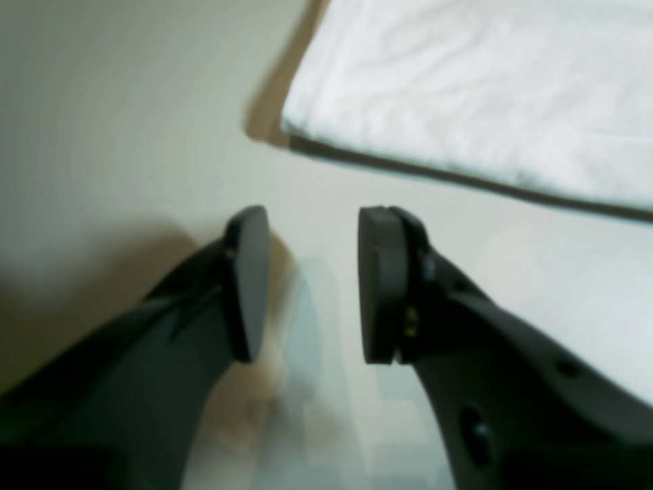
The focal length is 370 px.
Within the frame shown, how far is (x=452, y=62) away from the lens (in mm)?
173

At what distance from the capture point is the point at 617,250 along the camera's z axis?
15.8 cm

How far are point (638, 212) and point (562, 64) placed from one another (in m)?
0.074

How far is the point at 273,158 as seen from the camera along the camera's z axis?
0.570ft

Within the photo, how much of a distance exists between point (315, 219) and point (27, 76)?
0.577 ft

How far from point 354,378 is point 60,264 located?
0.485 feet

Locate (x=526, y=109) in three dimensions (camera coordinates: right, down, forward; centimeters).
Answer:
(9.0, -6.1, 16.7)

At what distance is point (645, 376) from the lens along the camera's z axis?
0.488 feet

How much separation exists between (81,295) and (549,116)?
22.8 cm

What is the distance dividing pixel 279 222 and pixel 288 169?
0.025 m

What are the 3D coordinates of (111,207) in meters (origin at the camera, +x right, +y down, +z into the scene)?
(-0.104, -0.018, 0.177)

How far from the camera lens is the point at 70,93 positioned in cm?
18.9

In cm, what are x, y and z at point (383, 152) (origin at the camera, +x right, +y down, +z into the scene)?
(2.5, -4.1, 16.5)

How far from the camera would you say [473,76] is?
171 millimetres

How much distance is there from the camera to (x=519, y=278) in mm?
157

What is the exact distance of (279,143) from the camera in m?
0.175

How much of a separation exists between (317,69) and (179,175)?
8.2 cm

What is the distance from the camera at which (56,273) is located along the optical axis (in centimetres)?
17.4
